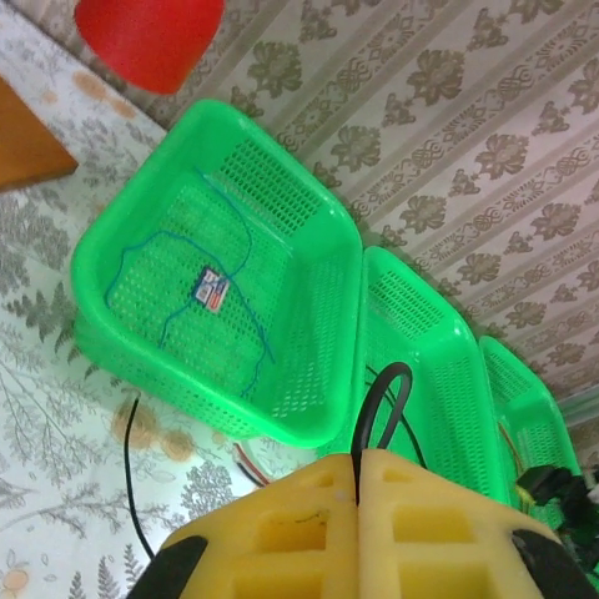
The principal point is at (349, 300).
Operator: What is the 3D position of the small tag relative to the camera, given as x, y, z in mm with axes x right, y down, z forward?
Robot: (-152, -11, 535)
